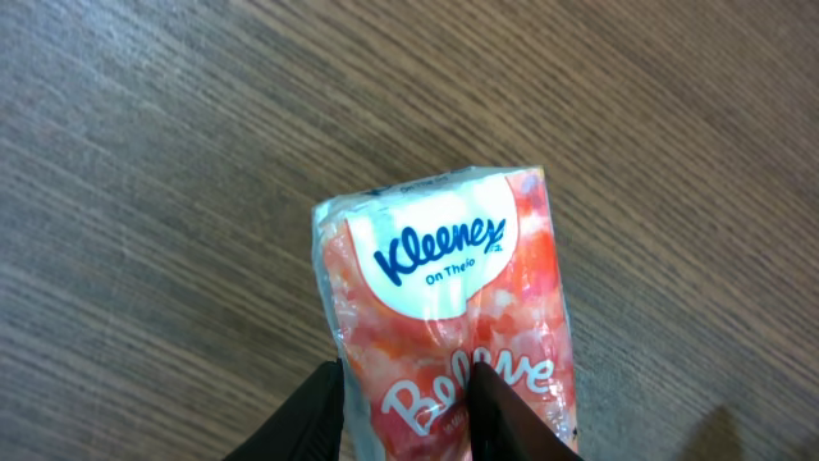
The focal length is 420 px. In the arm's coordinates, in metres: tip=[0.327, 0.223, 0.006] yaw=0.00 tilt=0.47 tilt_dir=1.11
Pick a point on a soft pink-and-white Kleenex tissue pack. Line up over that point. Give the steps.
Soft pink-and-white Kleenex tissue pack: pixel (447, 307)
Where the gripper would land: (404, 382)
Error right in the picture ≈ 0.005 m
Error up in the picture ≈ 0.019 m
Picture right, in the arm's axes = (cos(yaw), sin(yaw)) = (cos(0.00), sin(0.00)) = (1.000, 0.000)
Picture up, in the arm's axes = (-sin(yaw), cos(yaw)) = (0.000, 1.000)
Move = error right × picture right + error up × picture up = 0.005 × (1.000, 0.000) + 0.019 × (0.000, 1.000) = (0.005, 0.019) m
Goal = tip + move = (0.327, 0.223) + (0.005, 0.019) = (0.332, 0.242) m
Distance to move = √(0.005² + 0.019²) = 0.01965 m
Lined up already (within 0.02 m)? 0.01965 < 0.02, so yes
